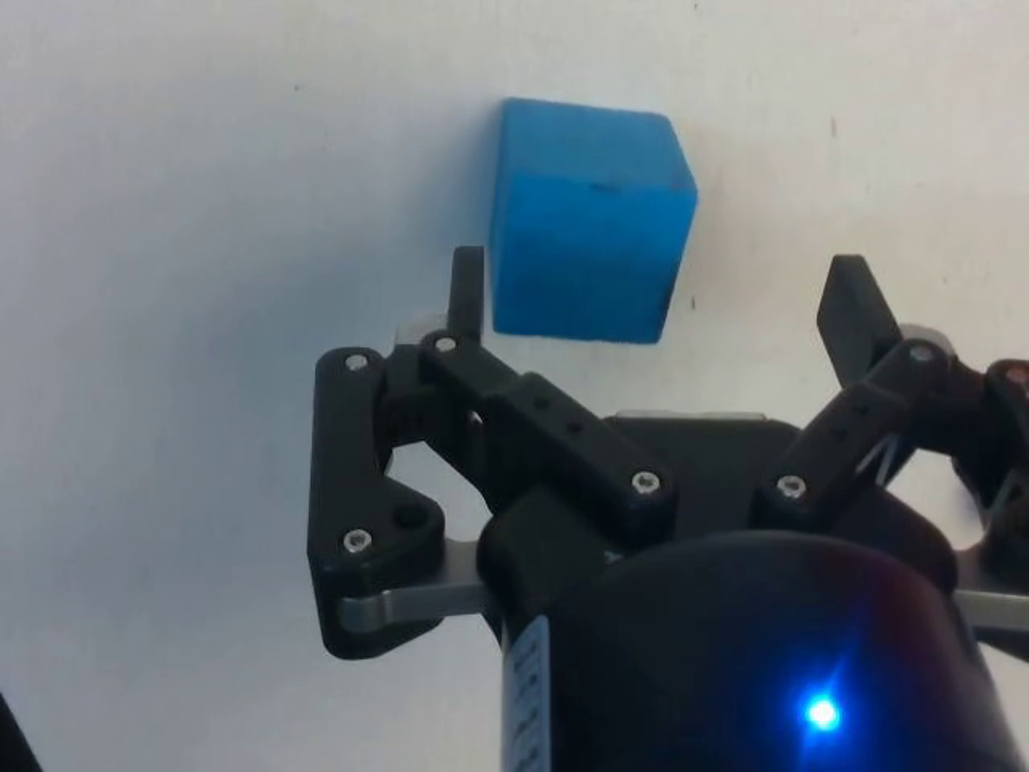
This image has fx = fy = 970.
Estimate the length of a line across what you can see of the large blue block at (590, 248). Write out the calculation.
Physical size ≈ 6.9 cm
Edges: (581, 339), (604, 109)
Size in pixels = sqrt((604 - 581)^2 + (339 - 109)^2) = 231 px
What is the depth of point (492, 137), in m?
0.294
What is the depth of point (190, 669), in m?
0.445
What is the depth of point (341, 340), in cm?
33.7
